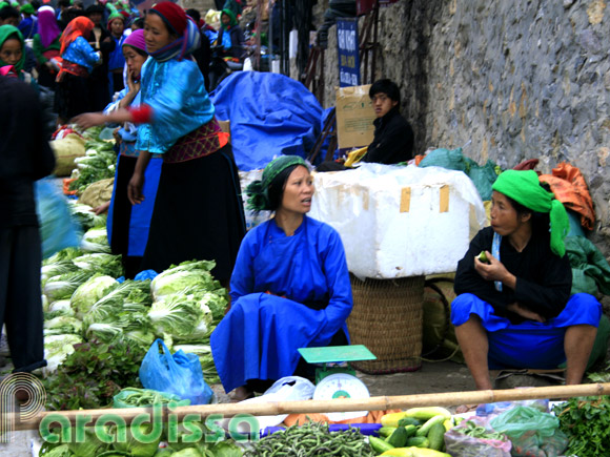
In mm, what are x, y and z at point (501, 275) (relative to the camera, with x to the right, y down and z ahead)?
(943, 228, 3720)

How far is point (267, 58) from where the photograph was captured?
1597 cm

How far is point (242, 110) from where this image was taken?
978 cm

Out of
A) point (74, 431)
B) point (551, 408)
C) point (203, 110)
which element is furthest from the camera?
point (203, 110)

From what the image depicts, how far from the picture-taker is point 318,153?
31.6 feet

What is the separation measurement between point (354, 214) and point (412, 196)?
0.35 metres

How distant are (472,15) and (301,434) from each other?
461cm

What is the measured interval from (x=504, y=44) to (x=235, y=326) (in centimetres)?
334

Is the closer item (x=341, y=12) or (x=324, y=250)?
(x=324, y=250)

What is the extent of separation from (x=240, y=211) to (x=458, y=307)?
1.93 metres

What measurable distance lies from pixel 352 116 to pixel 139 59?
276 cm

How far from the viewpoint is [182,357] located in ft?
12.2

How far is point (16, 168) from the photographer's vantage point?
11.0 feet

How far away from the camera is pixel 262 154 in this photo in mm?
9190

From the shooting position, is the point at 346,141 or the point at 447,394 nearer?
the point at 447,394

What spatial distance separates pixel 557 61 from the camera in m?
4.84

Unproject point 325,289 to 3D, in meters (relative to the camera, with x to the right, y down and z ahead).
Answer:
(0.10, 0.29, 3.72)

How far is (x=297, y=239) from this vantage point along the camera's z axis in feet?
12.3

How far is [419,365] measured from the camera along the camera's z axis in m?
4.63

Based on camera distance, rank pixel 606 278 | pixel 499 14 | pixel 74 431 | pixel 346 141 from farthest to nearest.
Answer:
pixel 346 141 > pixel 499 14 > pixel 606 278 > pixel 74 431

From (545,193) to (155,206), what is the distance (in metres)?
2.59

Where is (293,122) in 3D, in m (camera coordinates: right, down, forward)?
(-0.14, -1.33, 9.68)

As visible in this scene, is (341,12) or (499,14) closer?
(499,14)
